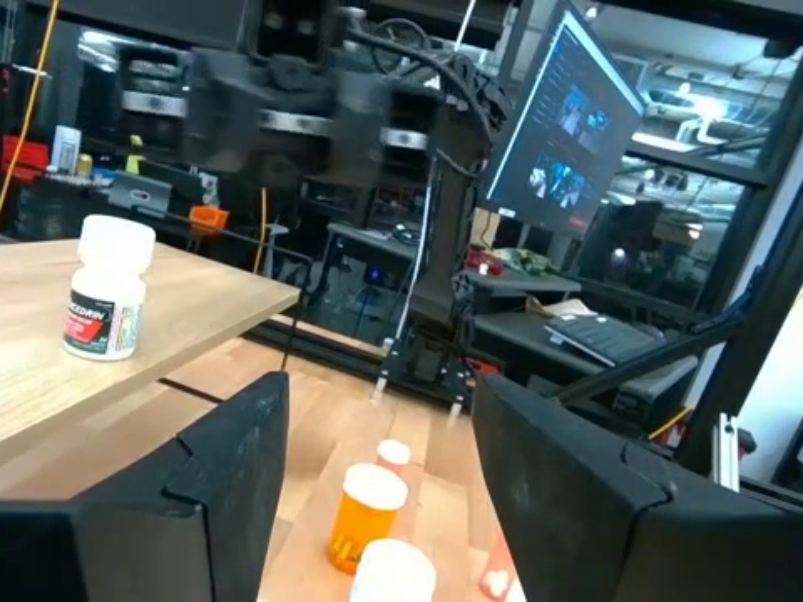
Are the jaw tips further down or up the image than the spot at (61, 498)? up
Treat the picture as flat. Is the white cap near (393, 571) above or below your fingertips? below
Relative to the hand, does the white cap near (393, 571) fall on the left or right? right
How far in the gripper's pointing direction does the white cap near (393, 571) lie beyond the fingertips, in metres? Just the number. 0.116
